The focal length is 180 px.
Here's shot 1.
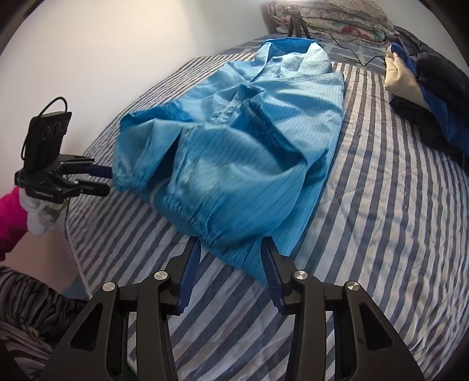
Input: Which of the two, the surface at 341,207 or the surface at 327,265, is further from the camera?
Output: The more distant is the surface at 341,207.
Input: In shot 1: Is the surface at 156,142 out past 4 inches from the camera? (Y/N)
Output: Y
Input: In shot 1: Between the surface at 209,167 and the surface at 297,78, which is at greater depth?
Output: That would be the surface at 297,78.
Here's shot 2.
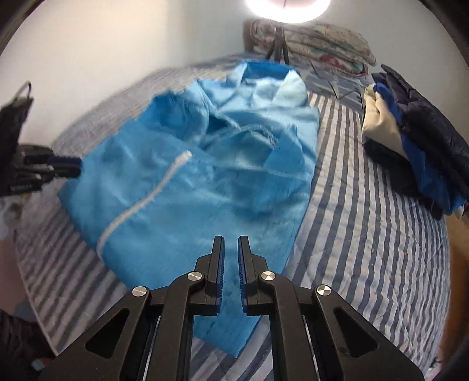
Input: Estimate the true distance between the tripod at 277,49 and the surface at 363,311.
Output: Straight line: 26.3 inches.
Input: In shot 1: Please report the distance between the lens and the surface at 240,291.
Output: It's roughly 5.3 inches from the lens.
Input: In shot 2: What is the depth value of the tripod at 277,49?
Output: I'd estimate 16.8 inches.
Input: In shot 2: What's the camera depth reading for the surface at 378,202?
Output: 8.9 inches, roughly.
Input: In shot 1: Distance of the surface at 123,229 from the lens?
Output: Around 8.1 inches.
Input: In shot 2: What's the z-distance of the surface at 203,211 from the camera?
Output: Its depth is about 6.5 inches.
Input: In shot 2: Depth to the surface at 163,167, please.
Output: It's roughly 7.4 inches from the lens.
